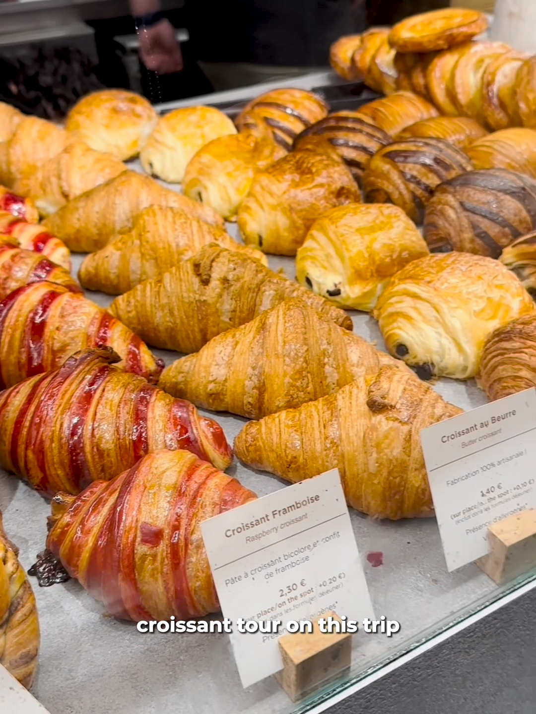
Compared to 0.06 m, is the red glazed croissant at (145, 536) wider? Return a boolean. true
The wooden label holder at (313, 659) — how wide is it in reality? 0.031 m
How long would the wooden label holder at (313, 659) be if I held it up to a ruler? 0.044 m
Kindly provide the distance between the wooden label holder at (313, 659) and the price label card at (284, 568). 0.048 m
